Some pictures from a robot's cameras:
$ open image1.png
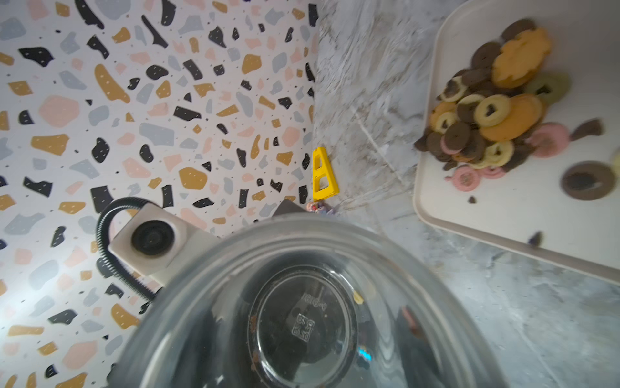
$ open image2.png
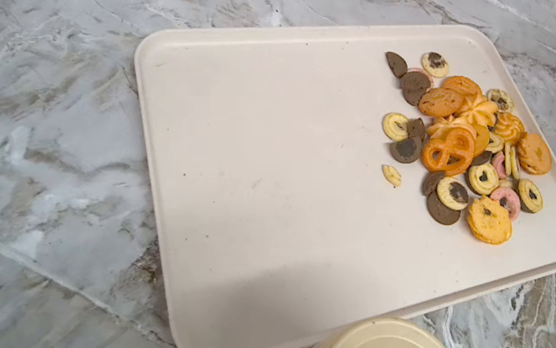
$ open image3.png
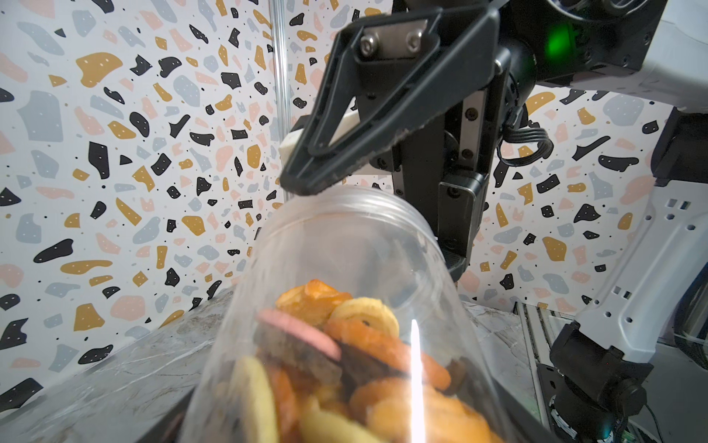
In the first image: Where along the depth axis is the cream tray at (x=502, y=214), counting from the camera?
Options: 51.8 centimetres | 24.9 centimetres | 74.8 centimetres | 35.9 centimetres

24.9 centimetres

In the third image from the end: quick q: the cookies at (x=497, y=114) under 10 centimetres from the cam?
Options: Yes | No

No

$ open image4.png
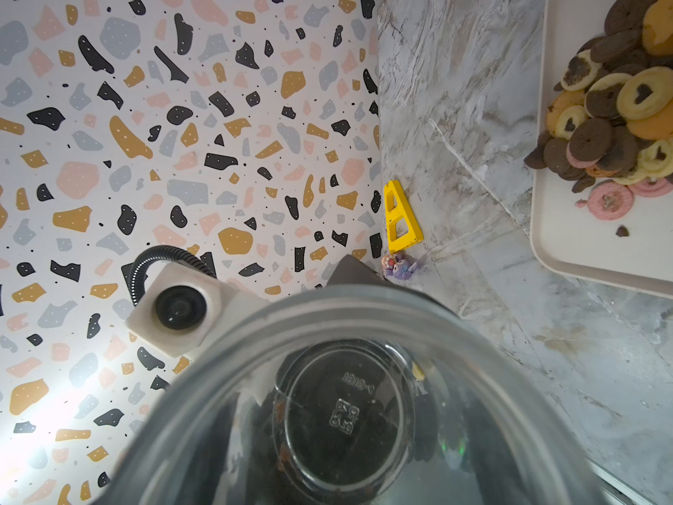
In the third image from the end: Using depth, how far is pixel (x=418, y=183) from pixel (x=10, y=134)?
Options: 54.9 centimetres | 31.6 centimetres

31.6 centimetres

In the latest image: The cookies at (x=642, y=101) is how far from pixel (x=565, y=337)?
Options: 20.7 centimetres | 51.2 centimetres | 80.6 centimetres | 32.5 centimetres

20.7 centimetres

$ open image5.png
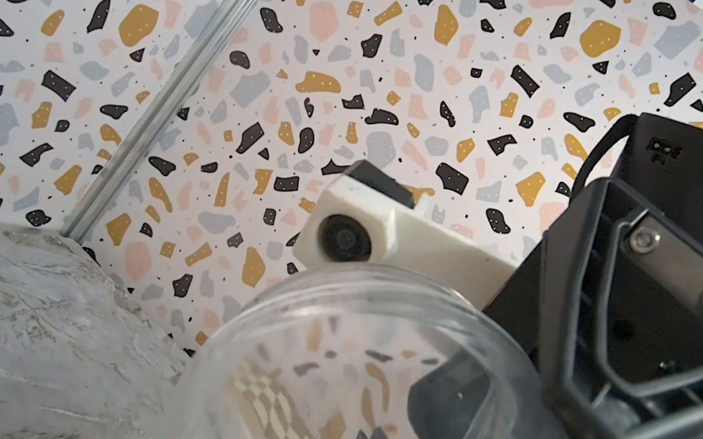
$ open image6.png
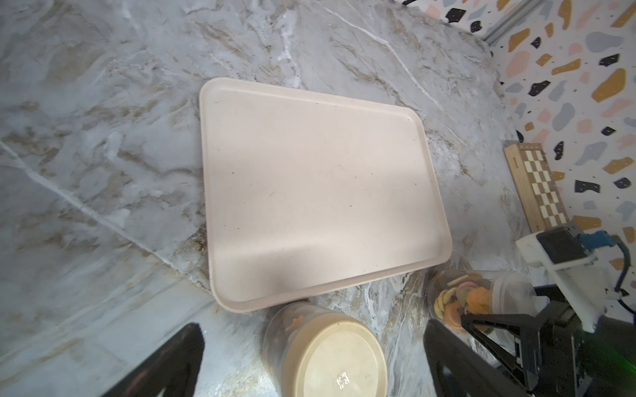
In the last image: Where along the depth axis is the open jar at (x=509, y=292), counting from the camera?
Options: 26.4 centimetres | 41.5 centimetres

26.4 centimetres

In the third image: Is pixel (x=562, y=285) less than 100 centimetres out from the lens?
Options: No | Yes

Yes

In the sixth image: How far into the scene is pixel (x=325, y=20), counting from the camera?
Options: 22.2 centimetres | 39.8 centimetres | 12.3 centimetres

39.8 centimetres

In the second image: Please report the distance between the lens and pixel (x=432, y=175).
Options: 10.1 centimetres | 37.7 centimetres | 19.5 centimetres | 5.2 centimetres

37.7 centimetres

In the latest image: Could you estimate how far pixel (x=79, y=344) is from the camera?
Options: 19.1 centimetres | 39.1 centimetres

19.1 centimetres

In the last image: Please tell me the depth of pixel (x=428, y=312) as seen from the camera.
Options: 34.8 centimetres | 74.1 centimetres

34.8 centimetres

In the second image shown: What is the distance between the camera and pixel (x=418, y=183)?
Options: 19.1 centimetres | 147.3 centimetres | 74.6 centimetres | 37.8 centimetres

37.8 centimetres

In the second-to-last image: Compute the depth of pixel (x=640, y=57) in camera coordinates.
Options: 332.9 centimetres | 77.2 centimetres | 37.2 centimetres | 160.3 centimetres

77.2 centimetres

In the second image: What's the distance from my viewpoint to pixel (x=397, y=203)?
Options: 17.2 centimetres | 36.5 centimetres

36.5 centimetres

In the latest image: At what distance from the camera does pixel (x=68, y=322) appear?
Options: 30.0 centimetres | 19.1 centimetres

19.1 centimetres

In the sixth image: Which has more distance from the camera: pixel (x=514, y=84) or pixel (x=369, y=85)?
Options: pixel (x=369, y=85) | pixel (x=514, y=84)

pixel (x=514, y=84)

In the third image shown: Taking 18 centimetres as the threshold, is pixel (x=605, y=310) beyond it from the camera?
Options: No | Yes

Yes

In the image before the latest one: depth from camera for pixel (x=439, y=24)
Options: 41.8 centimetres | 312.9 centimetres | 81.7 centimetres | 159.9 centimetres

81.7 centimetres

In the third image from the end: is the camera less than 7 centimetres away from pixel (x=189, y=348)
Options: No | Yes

No

